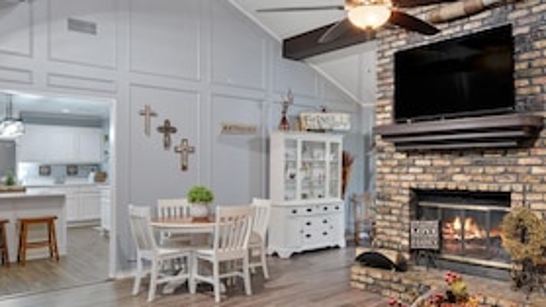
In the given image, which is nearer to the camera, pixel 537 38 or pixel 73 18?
pixel 537 38

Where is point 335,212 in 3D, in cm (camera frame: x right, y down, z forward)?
(106, 95, 719)

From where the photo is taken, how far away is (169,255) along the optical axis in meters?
4.74

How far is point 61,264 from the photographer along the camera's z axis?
254 inches

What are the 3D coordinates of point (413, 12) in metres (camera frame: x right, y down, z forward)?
(1.56, -1.52, 4.84)

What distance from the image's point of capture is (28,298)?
484cm

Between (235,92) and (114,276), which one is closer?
(114,276)

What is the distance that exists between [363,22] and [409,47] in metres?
2.04

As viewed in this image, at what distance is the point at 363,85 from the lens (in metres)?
7.82

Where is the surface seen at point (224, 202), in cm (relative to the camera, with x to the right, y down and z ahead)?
(-64, 72, 665)

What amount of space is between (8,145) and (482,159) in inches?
335

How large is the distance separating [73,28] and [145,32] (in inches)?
31.8

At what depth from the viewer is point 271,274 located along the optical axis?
18.0 ft

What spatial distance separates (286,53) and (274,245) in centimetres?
299

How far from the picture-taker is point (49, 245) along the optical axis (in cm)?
698

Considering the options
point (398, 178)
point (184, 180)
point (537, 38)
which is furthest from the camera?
point (184, 180)

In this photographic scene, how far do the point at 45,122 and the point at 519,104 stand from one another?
9167 mm

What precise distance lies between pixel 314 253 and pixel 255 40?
3.33 metres

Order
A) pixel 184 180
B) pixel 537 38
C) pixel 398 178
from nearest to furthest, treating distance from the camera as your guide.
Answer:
pixel 537 38 < pixel 398 178 < pixel 184 180

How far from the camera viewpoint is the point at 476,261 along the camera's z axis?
4186 mm

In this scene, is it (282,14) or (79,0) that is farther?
(282,14)

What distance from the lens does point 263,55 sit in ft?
23.1

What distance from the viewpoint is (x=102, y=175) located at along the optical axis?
10.4 meters
